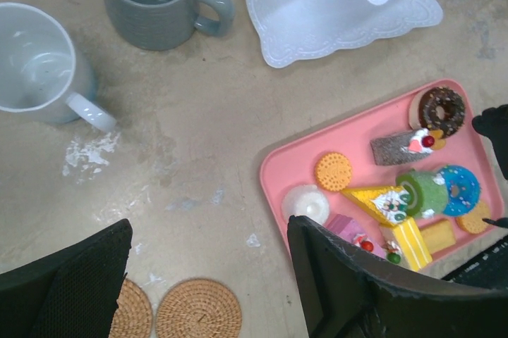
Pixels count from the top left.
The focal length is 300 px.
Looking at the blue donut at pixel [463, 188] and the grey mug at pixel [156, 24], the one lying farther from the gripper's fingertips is the blue donut.
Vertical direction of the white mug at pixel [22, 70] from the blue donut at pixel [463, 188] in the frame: up
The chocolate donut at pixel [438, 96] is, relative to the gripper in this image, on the right.
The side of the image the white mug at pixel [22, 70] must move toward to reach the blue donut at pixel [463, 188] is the right.
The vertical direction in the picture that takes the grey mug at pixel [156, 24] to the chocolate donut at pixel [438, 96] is down.
